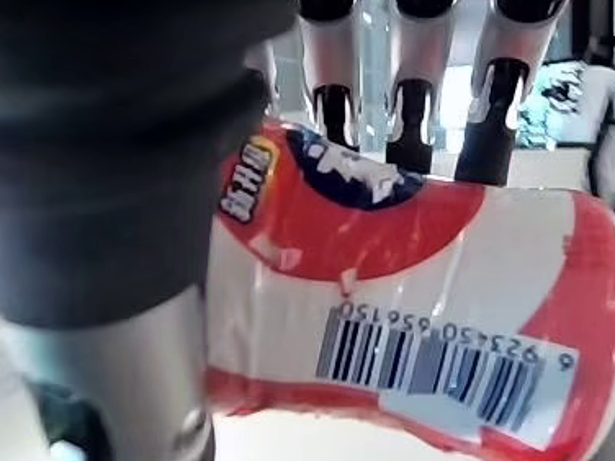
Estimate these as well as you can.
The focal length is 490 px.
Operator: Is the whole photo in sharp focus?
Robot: No, the photo is somewhat soft, and the dark part close to the camera on the left is blurry.
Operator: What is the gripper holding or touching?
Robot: It appears to be holding a red and white container with a barcode on it.
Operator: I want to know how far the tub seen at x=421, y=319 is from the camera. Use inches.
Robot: ~3.9 inches
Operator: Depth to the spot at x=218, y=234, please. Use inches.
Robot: ~4.0 inches
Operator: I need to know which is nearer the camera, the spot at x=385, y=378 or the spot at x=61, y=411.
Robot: The spot at x=61, y=411
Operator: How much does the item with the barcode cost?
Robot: I can't tell its price from this photo.
